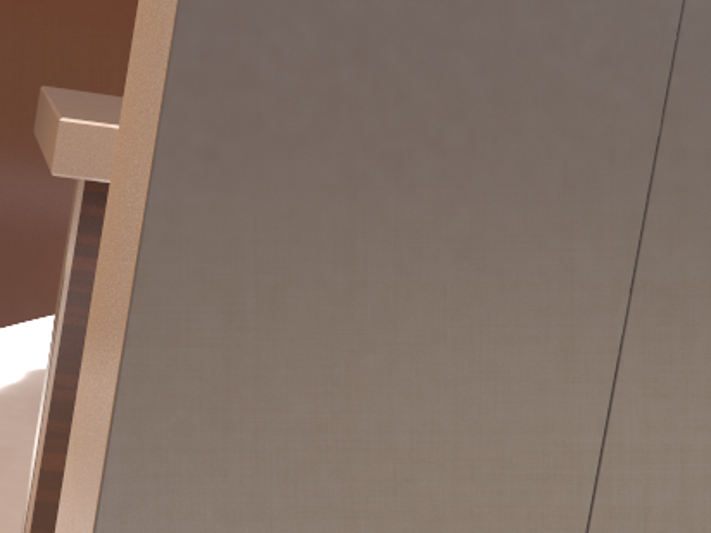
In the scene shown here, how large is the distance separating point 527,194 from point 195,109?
0.09 meters

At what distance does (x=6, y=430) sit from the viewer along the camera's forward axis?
4.51 m

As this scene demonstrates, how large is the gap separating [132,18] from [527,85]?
17.1 feet

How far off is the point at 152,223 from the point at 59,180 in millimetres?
5004

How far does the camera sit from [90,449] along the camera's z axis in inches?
19.0

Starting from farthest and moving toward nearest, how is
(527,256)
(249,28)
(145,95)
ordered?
(145,95) → (527,256) → (249,28)

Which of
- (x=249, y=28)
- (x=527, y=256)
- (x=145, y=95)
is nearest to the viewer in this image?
(x=249, y=28)

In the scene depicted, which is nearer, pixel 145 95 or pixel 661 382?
pixel 661 382

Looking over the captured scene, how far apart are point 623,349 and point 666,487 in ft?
0.14

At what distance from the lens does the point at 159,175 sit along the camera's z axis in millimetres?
397

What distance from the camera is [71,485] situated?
22.7 inches

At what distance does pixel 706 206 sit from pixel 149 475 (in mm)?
167

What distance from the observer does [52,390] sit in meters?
2.79

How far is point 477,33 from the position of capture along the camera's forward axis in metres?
0.40

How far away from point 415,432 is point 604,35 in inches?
4.7

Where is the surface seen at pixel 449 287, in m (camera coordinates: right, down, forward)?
(0.03, 0.01, 0.42)

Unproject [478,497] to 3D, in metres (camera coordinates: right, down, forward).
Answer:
(0.03, 0.06, 0.43)

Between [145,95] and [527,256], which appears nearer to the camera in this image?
[527,256]

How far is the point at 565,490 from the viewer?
1.43 ft

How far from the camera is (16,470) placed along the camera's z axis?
421cm

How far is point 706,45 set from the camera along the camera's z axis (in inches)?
16.3

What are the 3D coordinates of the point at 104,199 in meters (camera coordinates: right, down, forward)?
(-0.43, -0.12, 2.73)

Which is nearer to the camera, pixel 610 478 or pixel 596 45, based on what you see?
pixel 596 45
